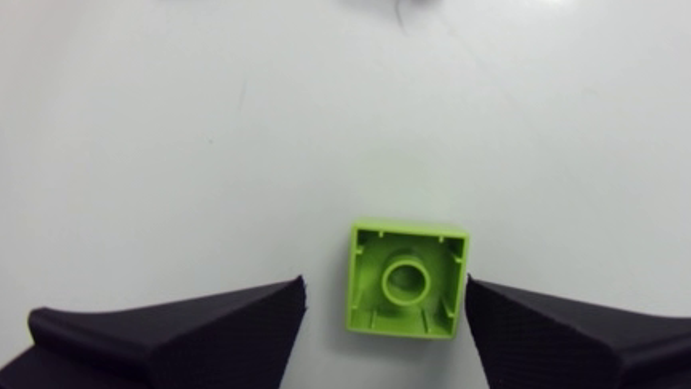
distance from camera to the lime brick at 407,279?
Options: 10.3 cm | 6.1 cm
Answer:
10.3 cm
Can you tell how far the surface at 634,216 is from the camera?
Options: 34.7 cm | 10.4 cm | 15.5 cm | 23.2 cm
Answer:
10.4 cm
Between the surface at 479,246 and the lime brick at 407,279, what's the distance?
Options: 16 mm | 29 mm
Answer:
29 mm
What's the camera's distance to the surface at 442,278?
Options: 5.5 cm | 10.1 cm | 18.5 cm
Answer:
10.1 cm
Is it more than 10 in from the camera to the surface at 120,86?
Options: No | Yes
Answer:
No
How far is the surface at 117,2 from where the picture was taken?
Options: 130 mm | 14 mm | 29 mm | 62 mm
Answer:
130 mm
